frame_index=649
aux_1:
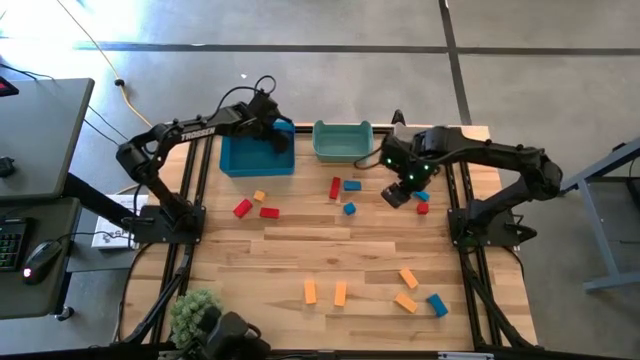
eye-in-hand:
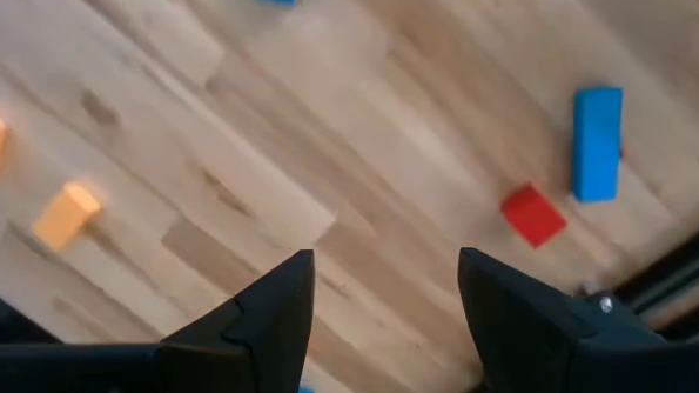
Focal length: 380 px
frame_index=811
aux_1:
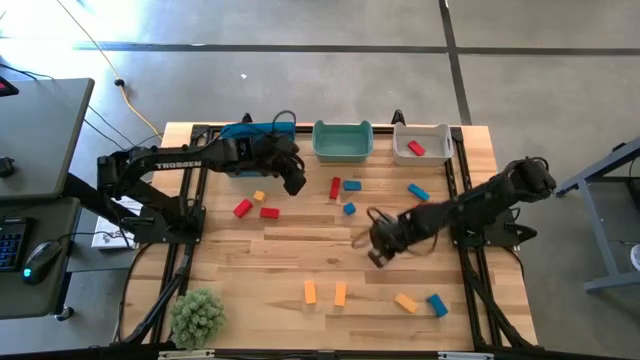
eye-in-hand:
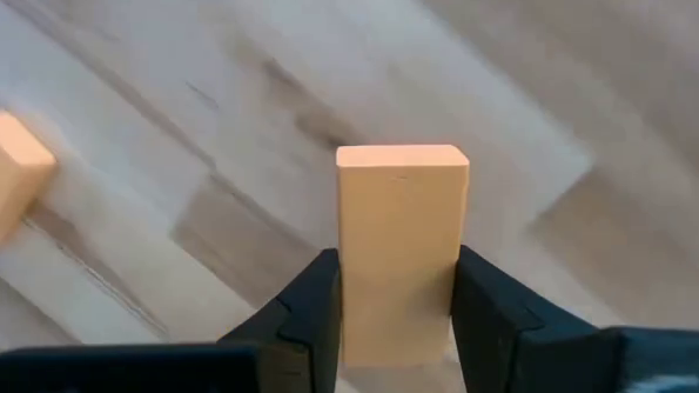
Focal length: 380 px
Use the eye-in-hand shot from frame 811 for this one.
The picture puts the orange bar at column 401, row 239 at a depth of 9.0 centimeters.
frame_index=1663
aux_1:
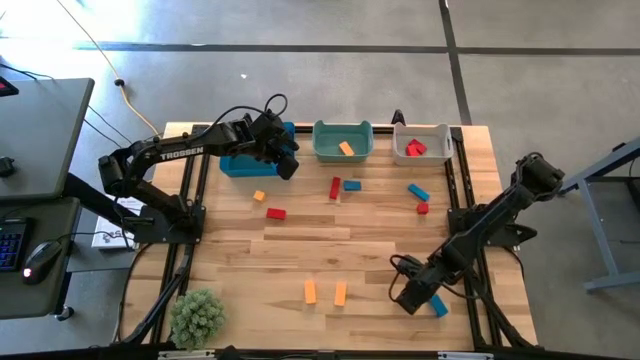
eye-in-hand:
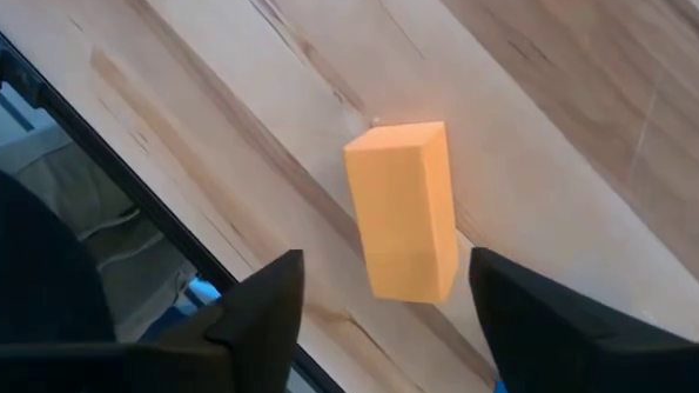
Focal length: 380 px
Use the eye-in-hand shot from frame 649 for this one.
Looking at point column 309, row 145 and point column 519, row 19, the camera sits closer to point column 519, row 19.
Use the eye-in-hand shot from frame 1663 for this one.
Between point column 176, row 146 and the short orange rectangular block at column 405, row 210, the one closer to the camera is the short orange rectangular block at column 405, row 210.
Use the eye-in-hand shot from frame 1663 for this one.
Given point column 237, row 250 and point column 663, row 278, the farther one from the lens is point column 237, row 250.
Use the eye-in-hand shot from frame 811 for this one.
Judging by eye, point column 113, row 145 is 15.9 centimeters from the camera.
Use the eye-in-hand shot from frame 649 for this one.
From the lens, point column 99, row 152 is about 32.1 centimeters away.
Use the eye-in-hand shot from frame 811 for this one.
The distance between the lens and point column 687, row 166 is 11.8 centimeters.
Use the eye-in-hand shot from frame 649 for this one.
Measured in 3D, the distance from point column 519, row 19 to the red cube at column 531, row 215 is 13.5 centimeters.
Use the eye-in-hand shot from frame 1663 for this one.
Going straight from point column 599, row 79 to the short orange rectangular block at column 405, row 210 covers 7.3 centimeters.
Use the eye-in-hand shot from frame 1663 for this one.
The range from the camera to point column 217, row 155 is 19.6 centimeters.
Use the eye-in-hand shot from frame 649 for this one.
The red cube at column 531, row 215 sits 27.5 centimeters from the camera.
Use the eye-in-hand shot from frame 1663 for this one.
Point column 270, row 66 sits 16.3 centimeters from the camera.
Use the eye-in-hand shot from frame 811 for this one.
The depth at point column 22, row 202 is 17.1 centimeters.
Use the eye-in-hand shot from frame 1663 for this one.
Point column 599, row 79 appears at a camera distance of 11.7 centimeters.
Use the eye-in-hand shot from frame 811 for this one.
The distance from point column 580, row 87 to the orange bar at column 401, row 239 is 8.0 centimeters.
